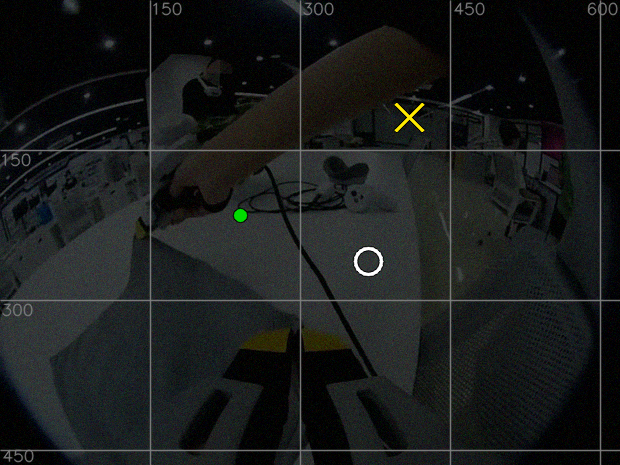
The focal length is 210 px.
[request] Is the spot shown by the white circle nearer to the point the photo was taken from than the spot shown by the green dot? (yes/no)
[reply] Yes
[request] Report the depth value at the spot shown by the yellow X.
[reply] Around 485.1 cm.
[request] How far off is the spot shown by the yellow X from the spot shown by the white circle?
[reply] 656.7 cm
